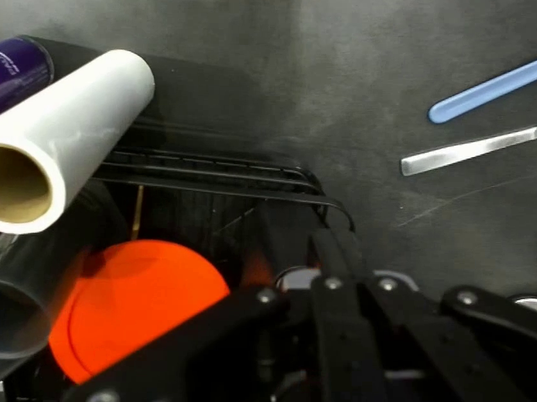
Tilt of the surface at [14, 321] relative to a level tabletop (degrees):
86
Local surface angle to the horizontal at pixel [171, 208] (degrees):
1
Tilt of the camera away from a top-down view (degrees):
28
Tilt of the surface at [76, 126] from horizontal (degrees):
90
